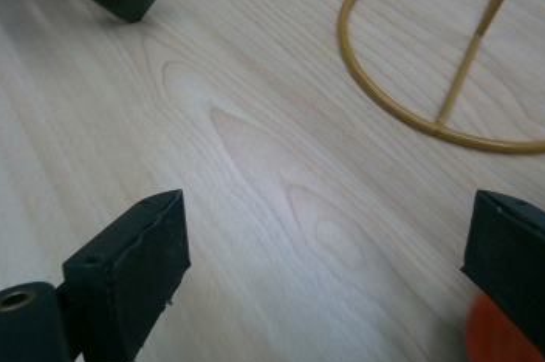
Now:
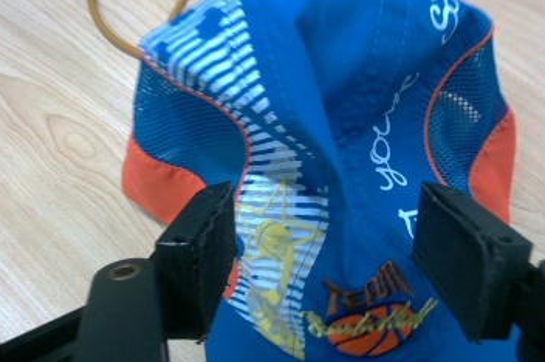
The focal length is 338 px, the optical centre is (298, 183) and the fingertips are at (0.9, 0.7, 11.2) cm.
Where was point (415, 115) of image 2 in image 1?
out of view
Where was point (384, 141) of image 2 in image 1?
out of view
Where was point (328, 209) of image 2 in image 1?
out of view
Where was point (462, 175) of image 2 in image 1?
out of view
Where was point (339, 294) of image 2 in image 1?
out of view
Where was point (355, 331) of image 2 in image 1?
out of view
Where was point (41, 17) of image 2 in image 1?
[275, 49]
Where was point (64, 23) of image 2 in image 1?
[305, 62]
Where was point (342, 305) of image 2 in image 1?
out of view
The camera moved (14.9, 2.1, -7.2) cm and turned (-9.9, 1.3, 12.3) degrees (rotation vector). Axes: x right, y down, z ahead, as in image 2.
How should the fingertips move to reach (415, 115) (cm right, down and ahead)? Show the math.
Same point in image 1: out of view, so can't triangulate
Depth: about 14.8 cm
Right of the camera = (x - centre x) * depth / focal length = (415 - 298) * 14.8 / 338 = 5.1 cm
Down from the camera = (y - centre y) * depth / focal length = (115 - 183) * 14.8 / 338 = -3.0 cm
Offset = (right, down, depth) - fingertips = (5.1, -3.0, 14.8) - (0.9, 0.7, 11.2) = (4.2, -3.7, 3.6) cm
Between the fingers? no
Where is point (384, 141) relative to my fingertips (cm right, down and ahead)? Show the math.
Same point in image 1: out of view, so can't triangulate
Depth: about 14.3 cm
Right of the camera = (x - centre x) * depth / focal length = (384 - 298) * 14.3 / 338 = 3.6 cm
Down from the camera = (y - centre y) * depth / focal length = (141 - 183) * 14.3 / 338 = -1.8 cm
Offset = (right, down, depth) - fingertips = (3.6, -1.8, 14.3) - (0.9, 0.7, 11.2) = (2.7, -2.5, 3.1) cm
Between the fingers? no
